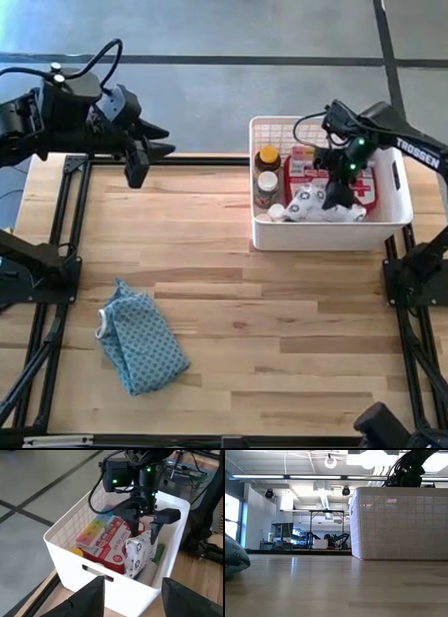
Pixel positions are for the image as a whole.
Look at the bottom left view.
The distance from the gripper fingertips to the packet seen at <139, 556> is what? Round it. 41 cm
